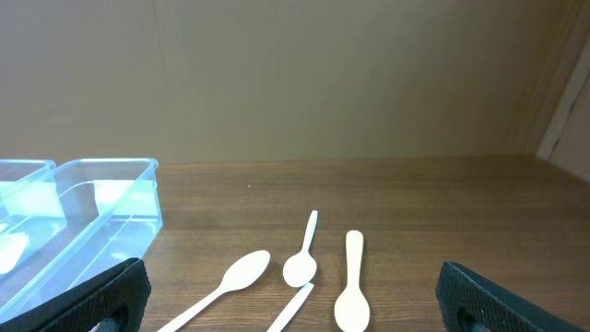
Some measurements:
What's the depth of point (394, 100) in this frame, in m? Around 0.583 meters.
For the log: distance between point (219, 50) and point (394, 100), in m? Around 0.341 meters.
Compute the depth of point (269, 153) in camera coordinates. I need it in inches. Around 24.7 inches.
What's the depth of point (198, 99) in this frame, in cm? Around 57.1 centimeters.
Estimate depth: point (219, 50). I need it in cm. Around 53.2 centimeters.
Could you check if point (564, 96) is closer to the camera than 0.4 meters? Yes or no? No.
